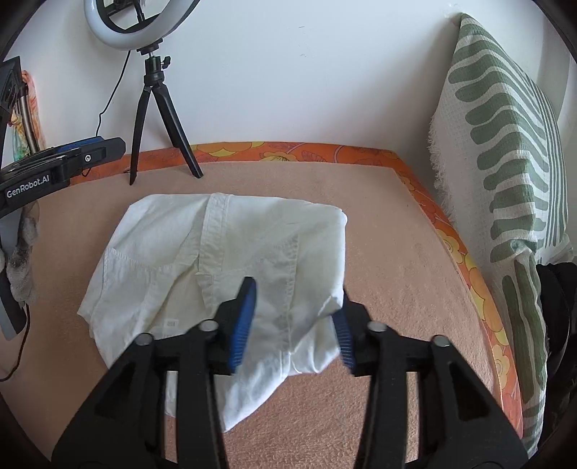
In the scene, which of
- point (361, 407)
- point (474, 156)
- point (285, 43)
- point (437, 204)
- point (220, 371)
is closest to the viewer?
point (220, 371)

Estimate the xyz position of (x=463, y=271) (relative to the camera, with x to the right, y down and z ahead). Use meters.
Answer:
(0.315, 0.078, 0.308)

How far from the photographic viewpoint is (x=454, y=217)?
34.2 centimetres

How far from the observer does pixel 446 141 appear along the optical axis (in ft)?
1.131

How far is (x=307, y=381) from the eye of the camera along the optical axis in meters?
0.198

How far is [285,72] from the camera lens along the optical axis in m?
0.297

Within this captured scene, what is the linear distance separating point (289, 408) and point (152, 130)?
48.9cm

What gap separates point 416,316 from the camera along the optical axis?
253 mm

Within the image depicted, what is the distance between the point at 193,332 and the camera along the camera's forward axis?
7.1 cm

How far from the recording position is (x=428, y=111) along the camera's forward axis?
34.5cm

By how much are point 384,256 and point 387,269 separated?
0.86 inches

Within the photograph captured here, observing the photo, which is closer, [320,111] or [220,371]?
[220,371]

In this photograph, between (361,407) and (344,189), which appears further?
(344,189)

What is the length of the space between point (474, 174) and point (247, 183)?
1.400 ft

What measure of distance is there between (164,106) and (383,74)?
1.176 feet

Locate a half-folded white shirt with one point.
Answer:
(224, 253)

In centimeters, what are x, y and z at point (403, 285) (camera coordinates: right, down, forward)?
(16.4, 8.2, 28.5)

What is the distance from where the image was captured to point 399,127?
0.379 m
